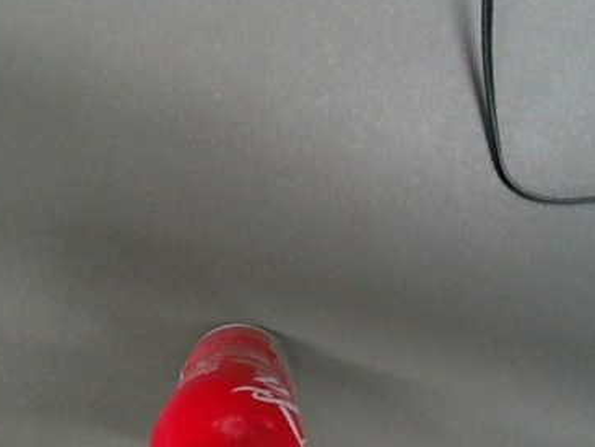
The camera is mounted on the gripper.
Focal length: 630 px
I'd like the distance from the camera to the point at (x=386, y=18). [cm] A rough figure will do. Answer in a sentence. The distance from the camera to the point at (x=386, y=18) is 31cm.
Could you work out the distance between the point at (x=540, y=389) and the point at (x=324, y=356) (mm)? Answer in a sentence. Going straight from the point at (x=540, y=389) to the point at (x=324, y=356) covers 109mm.
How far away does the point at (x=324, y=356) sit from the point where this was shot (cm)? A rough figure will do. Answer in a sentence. From the lens, the point at (x=324, y=356) is about 31cm away.
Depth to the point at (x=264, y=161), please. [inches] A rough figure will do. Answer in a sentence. Relative to the camera, the point at (x=264, y=161) sits at a depth of 12in.
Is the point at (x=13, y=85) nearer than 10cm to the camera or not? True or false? False.
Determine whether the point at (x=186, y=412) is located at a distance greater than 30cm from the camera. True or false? False.
